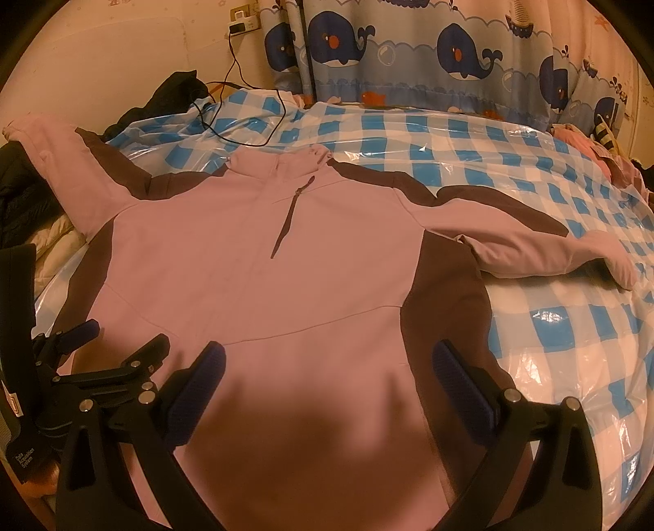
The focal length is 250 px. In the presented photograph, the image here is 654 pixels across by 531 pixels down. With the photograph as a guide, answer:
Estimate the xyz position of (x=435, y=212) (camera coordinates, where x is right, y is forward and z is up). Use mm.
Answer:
(136, 290, 78)

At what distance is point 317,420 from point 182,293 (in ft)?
0.655

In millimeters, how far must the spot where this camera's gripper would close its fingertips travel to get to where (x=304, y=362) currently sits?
62

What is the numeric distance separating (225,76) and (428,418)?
3.882 ft

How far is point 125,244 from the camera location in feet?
0.870

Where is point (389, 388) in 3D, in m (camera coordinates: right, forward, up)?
(0.043, 0.159, -0.079)

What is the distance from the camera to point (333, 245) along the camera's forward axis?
0.927ft

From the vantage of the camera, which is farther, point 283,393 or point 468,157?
point 468,157

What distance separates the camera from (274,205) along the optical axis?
1.214 ft

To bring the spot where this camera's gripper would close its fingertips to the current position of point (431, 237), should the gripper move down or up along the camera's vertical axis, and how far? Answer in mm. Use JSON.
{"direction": "up", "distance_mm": 75}

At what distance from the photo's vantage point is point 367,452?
13.0 cm

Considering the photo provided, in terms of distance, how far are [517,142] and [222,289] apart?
736 mm

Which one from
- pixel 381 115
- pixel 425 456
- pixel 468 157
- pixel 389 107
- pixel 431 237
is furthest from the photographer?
pixel 389 107

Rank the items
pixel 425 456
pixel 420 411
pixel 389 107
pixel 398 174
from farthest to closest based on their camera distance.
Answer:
pixel 389 107 > pixel 398 174 > pixel 420 411 > pixel 425 456

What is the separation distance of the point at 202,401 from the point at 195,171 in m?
0.475

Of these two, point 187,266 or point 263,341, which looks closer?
point 263,341

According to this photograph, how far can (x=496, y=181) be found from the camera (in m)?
0.399

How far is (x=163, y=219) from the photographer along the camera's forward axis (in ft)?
1.044

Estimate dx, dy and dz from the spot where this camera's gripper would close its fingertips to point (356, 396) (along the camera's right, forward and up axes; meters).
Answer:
(0.018, 0.027, -0.047)

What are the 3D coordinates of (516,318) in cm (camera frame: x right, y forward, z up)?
(20.5, 21.5, -4.8)

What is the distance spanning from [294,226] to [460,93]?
0.869 metres

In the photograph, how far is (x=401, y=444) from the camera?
132 millimetres

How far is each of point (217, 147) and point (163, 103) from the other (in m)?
0.233

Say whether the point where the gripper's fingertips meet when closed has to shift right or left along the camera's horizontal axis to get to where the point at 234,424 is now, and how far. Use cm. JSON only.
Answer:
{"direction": "left", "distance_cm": 6.9}

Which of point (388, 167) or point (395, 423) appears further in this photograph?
point (388, 167)

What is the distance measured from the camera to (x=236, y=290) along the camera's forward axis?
0.830ft

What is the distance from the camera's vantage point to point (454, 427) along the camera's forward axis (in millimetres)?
129
